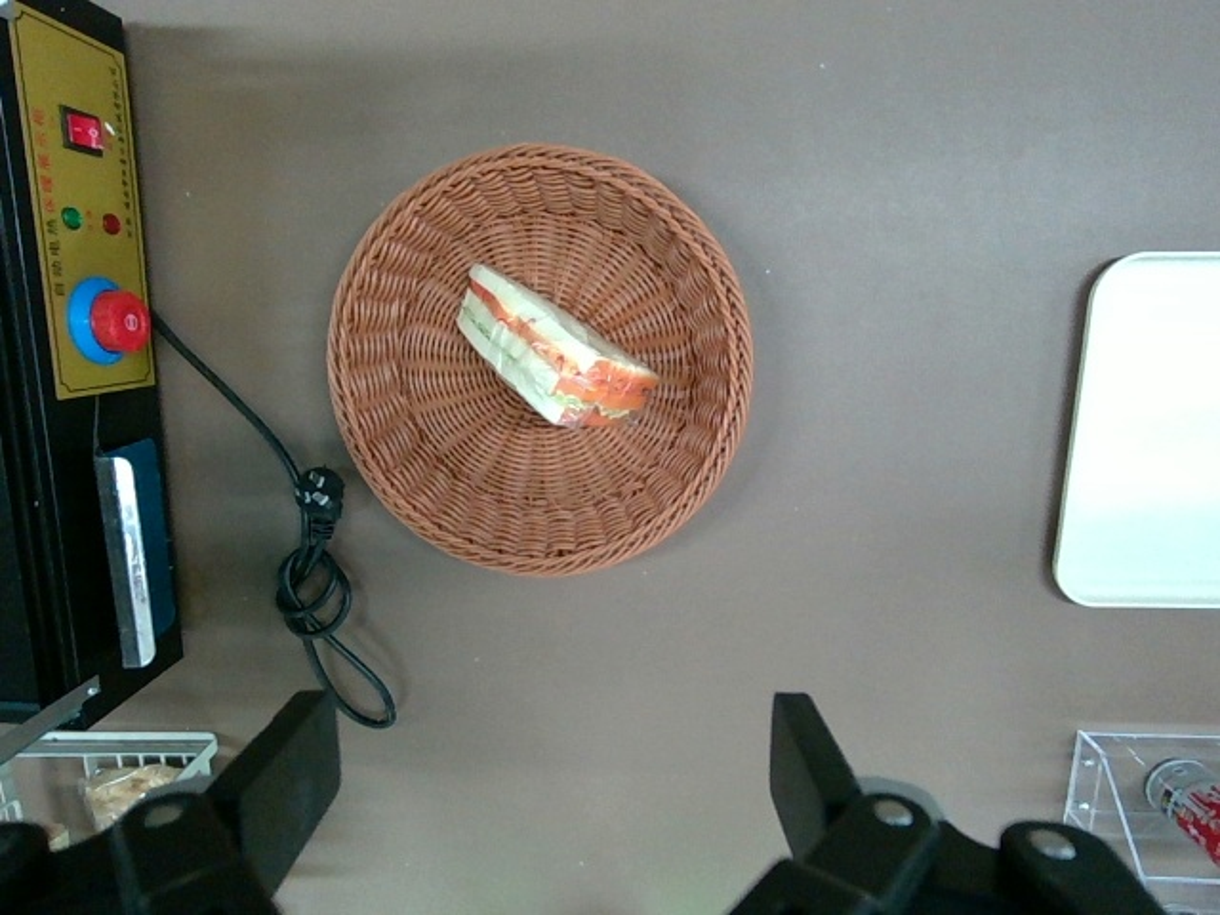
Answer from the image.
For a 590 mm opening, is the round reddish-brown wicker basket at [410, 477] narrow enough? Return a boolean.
true
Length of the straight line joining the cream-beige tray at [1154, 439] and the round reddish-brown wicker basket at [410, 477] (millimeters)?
~550 mm
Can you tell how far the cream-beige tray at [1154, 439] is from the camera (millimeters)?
~545 mm
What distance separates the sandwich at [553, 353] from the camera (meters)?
~0.438 m
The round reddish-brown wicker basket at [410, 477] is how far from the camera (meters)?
~0.542 m
